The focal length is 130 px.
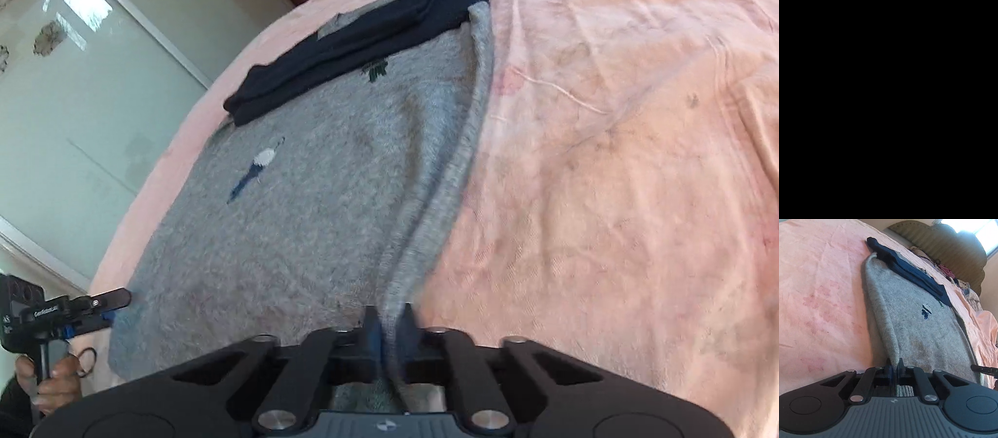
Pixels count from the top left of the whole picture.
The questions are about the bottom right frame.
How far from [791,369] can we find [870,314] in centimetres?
12.6

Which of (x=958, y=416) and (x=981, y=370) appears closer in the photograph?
(x=958, y=416)

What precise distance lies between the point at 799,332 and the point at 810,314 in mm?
26

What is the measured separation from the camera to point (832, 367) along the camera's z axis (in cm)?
11.1

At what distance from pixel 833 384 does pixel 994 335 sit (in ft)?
3.732

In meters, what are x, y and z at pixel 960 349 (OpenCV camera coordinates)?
(0.195, 0.056, 0.302)

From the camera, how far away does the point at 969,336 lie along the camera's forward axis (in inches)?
16.70

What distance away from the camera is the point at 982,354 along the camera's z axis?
0.430m

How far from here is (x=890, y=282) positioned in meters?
0.267

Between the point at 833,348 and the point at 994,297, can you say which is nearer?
the point at 833,348

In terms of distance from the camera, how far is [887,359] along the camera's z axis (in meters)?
0.150

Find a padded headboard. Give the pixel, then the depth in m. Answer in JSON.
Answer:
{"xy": [954, 249], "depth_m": 1.253}

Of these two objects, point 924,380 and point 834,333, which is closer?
point 924,380

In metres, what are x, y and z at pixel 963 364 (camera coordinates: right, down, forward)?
(0.185, 0.089, 0.266)

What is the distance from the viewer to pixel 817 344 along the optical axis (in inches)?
4.45

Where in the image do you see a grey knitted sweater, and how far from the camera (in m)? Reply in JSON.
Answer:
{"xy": [912, 323], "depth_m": 0.227}

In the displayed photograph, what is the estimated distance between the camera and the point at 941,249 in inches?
50.21

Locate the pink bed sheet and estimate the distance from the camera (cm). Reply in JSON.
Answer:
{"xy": [811, 294], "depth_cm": 13.6}

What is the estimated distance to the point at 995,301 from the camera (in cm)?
166.7

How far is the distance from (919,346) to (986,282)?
2.380 m
